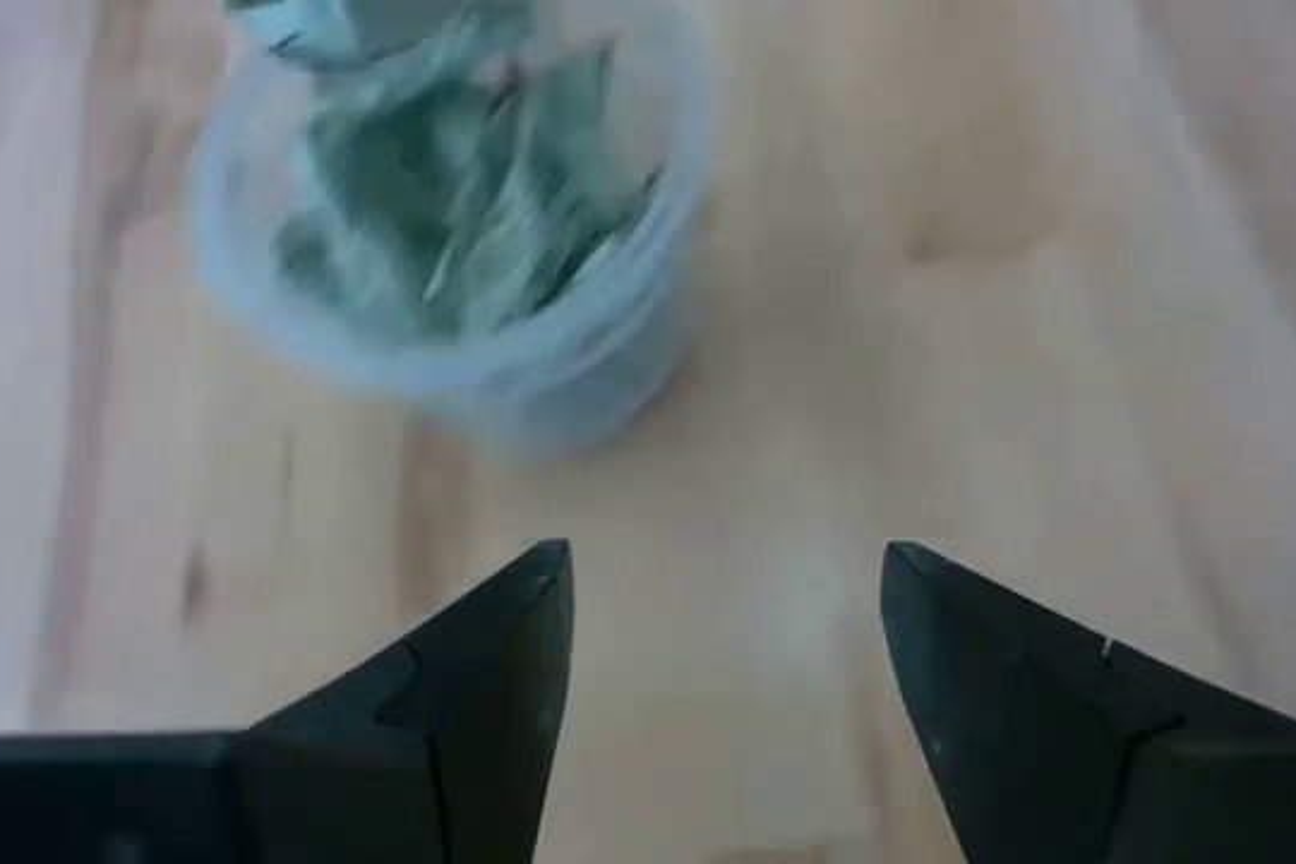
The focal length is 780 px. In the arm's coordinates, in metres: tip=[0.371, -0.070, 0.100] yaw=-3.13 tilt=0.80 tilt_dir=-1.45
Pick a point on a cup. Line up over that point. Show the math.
Cup: at (464, 219)
Where the gripper would land: (745, 677)
Gap right in the picture ≈ -0.051 m
Gap up in the picture ≈ 0.079 m
Picture right, in the arm's axes = (cos(yaw), sin(yaw)) = (cos(-3.13), sin(-3.13)) = (-1.000, -0.012)
Picture up, in the arm's axes = (-sin(yaw), cos(yaw)) = (0.012, -1.000)
Move = gap right · picture right + gap up · picture up = -0.051 · (-1.000, -0.012) + 0.079 · (0.012, -1.000) = (0.052, -0.078) m
New position = tip + move = (0.371, -0.070) + (0.052, -0.078) = (0.423, -0.148) m
Length of the move = √(0.052² + (-0.078)²) = 0.094 m
Lined up already (within 0.02 m)? 0.094 ≥ 0.02, so no
